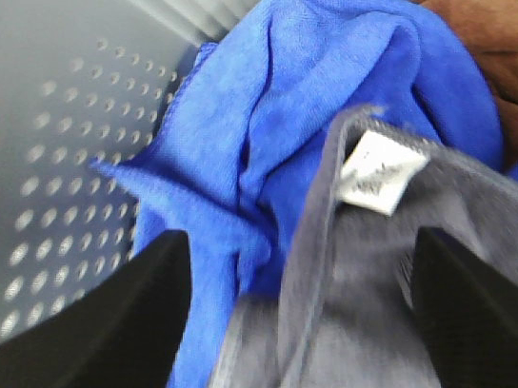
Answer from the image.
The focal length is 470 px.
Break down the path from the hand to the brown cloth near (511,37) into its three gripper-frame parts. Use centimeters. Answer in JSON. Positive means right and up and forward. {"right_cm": 9.5, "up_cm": 4.0, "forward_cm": 10.8}
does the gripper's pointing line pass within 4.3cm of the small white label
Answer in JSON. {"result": true}
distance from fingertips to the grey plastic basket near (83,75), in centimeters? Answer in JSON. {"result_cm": 10.1}
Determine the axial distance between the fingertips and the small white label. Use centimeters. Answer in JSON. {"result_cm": 5.2}
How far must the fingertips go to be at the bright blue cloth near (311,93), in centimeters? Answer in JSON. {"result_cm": 8.9}
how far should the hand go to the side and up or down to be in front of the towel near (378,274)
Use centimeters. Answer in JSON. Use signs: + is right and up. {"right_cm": 2.8, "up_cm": -3.0}
